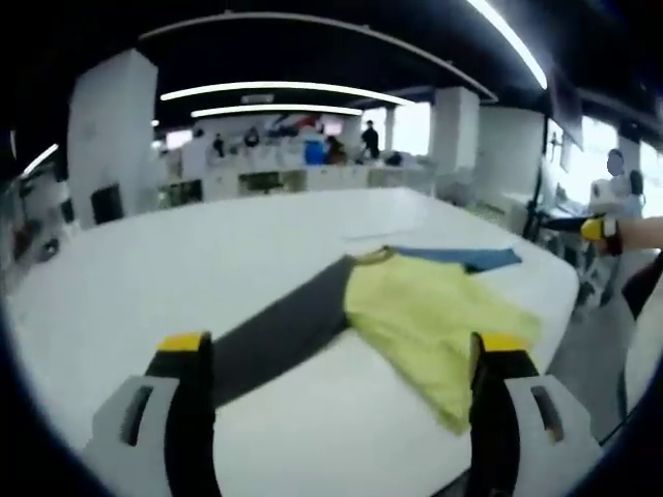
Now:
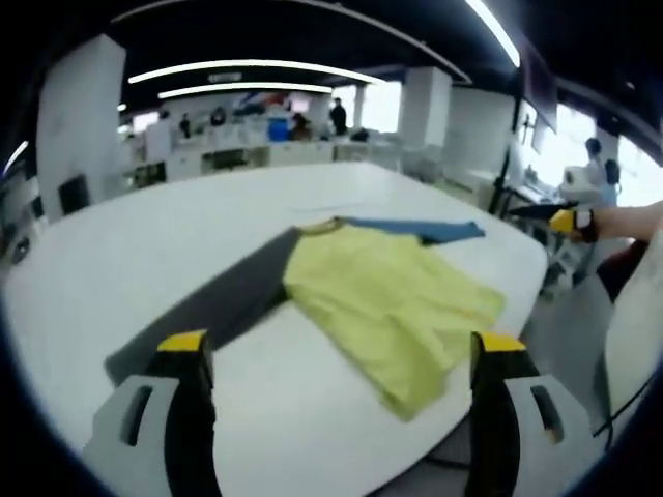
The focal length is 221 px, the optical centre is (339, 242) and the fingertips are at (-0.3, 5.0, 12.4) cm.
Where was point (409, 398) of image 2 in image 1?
[462, 415]
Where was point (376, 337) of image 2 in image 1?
[433, 361]
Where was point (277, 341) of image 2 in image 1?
[341, 365]
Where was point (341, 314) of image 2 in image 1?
[400, 340]
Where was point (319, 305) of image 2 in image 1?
[380, 333]
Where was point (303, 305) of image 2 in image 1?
[364, 333]
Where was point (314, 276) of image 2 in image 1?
[372, 305]
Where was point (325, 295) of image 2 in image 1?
[386, 323]
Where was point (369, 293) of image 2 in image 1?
[424, 321]
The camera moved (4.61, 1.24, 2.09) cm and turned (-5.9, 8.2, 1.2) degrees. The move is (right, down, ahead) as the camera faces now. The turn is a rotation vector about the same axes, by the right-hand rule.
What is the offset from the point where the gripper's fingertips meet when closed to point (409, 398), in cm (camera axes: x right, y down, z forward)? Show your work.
Match in image 1: (462, 415)
Lens distortion: too large to triangulate
Depth ≈ 18.8 cm
Right of the camera ≈ 7.6 cm
Down from the camera ≈ 17.1 cm
From the fingertips = (right, down, depth) - fingertips = (7.6, 17.1, 18.8) - (-0.3, 5.0, 12.4) = (7.9, 12.1, 6.4) cm
Would closing now pinch that exact spot? no
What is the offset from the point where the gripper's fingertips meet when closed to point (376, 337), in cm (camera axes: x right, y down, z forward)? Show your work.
Match in image 1: (433, 361)
Lens distortion: too large to triangulate
Depth ≈ 26.3 cm
Right of the camera ≈ 4.7 cm
Down from the camera ≈ 12.1 cm
From the fingertips = (right, down, depth) - fingertips = (4.7, 12.1, 26.3) - (-0.3, 5.0, 12.4) = (5.0, 7.1, 13.9) cm
Would closing now pinch that exact spot? no
